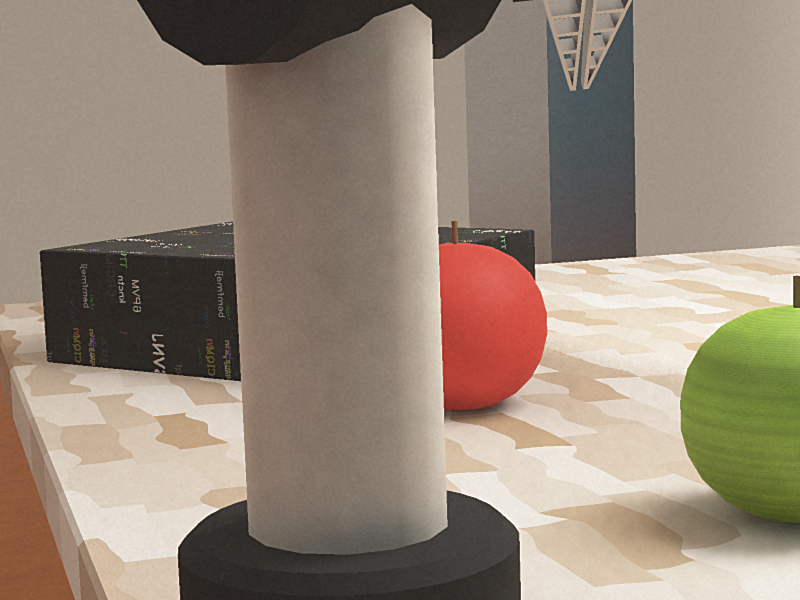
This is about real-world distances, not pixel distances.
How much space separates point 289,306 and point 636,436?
11.58 inches

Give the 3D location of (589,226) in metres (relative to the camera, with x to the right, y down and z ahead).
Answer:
(0.249, -0.097, 2.044)

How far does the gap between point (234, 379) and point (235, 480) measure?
0.639 feet

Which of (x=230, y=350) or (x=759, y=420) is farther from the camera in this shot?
(x=230, y=350)

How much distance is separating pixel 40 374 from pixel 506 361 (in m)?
0.277

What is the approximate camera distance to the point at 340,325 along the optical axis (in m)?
0.359

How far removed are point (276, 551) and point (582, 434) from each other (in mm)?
279

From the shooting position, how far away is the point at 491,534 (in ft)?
1.241

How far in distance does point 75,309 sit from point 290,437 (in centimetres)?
48.0

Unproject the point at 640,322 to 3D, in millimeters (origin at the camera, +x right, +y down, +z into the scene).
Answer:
(140, 13, 903)

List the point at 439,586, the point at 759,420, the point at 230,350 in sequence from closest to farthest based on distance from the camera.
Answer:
the point at 439,586 < the point at 759,420 < the point at 230,350

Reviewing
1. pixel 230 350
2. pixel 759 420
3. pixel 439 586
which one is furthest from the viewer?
pixel 230 350

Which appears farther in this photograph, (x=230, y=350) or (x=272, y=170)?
(x=230, y=350)

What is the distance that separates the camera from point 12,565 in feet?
8.559

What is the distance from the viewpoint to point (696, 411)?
0.488 m

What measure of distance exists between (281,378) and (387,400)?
2.5 cm

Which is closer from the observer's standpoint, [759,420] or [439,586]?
[439,586]

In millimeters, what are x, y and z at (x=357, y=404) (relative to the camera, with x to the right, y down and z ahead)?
(-10, 24, 362)

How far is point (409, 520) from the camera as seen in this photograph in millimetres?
371

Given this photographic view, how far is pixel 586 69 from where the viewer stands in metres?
1.025

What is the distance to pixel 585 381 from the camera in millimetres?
737

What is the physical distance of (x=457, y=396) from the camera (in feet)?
2.163

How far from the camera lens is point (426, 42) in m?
0.366
